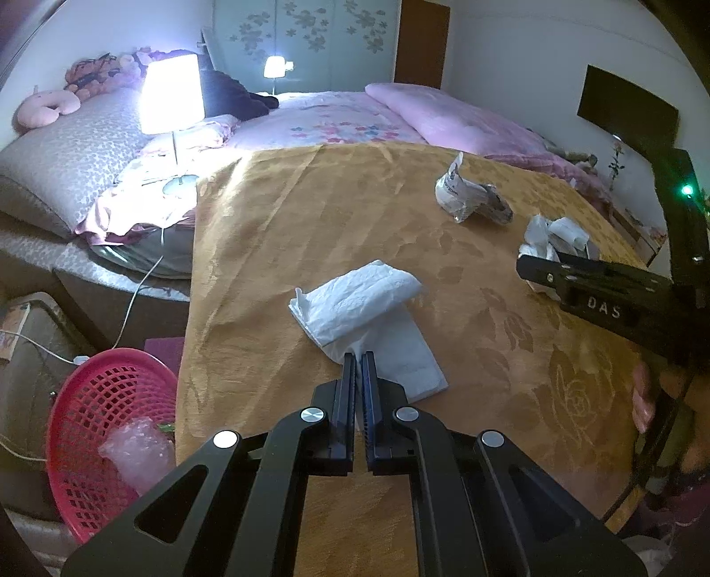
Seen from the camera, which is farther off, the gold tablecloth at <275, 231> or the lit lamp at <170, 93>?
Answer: The lit lamp.
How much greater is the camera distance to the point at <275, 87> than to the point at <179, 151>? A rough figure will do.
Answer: 178cm.
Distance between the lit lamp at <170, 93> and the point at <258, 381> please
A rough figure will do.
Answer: 65cm.
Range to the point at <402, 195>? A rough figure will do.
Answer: 25cm.
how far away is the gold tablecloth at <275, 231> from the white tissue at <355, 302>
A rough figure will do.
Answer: 10cm.
